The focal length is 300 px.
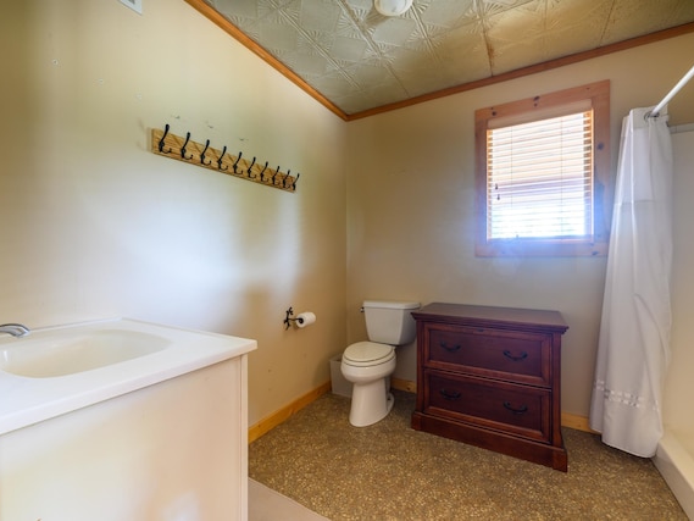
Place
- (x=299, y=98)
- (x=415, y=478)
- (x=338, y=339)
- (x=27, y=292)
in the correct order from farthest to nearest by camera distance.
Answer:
(x=338, y=339) → (x=299, y=98) → (x=415, y=478) → (x=27, y=292)

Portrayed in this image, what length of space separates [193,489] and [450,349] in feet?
4.72

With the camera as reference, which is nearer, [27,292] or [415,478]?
[27,292]

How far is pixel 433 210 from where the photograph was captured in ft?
7.66

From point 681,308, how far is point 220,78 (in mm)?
2777

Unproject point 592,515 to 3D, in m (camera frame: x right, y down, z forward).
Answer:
(1.04, 1.07, 1.25)

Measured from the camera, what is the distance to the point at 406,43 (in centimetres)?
179

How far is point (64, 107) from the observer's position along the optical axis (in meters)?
1.16

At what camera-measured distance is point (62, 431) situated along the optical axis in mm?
607

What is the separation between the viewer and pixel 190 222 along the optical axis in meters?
1.56

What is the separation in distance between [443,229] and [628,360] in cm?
130

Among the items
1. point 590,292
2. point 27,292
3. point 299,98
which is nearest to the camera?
point 27,292

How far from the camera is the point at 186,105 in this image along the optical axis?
1.52 m

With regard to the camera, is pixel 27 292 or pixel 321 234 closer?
pixel 27 292

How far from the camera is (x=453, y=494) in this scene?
4.54ft

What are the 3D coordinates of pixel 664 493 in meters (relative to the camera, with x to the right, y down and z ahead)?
(1.45, 1.06, 1.34)

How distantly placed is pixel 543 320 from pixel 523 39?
1629mm

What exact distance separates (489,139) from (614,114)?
0.69 m

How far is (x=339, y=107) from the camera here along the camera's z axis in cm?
258

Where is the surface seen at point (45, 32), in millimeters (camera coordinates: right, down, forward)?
(-1072, -814, 1120)

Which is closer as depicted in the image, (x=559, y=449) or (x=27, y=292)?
(x=27, y=292)

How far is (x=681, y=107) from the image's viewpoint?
1620 mm

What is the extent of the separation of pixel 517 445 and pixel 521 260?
44.2 inches
